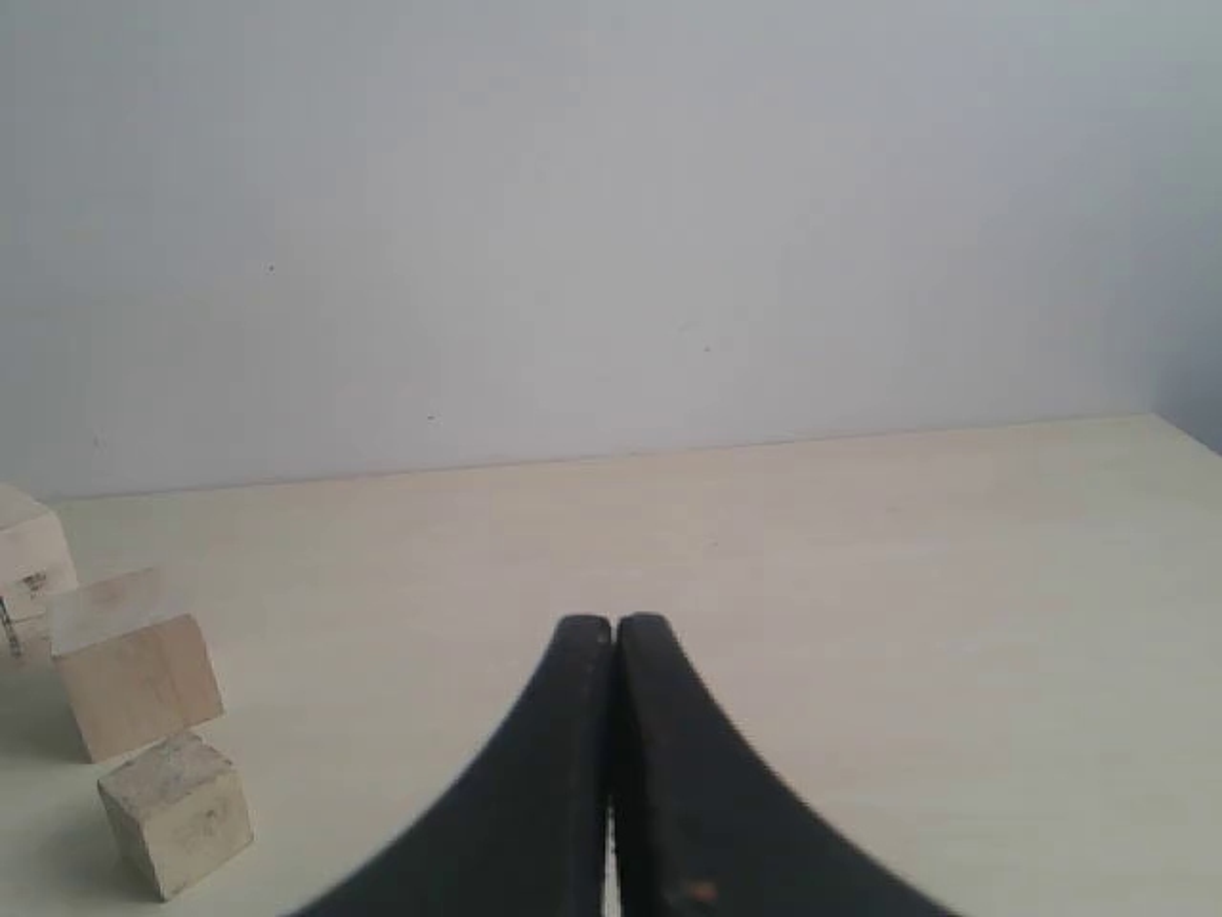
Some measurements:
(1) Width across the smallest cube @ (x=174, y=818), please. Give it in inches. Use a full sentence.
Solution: In reality, the smallest cube @ (x=174, y=818) is 2.1 inches wide.
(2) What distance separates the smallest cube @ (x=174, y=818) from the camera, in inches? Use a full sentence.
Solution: Relative to the camera, the smallest cube @ (x=174, y=818) sits at a depth of 14.1 inches.
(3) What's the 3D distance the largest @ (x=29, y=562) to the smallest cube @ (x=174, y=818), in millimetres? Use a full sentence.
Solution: The distance from the largest @ (x=29, y=562) to the smallest cube @ (x=174, y=818) is 260 millimetres.
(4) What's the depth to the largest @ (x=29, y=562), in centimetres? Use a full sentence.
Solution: The z-distance from the camera to the largest @ (x=29, y=562) is 54.4 centimetres.
